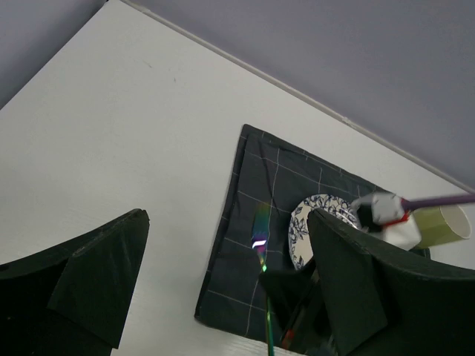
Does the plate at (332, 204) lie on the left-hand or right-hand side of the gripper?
right

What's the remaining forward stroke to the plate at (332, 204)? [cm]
23.1

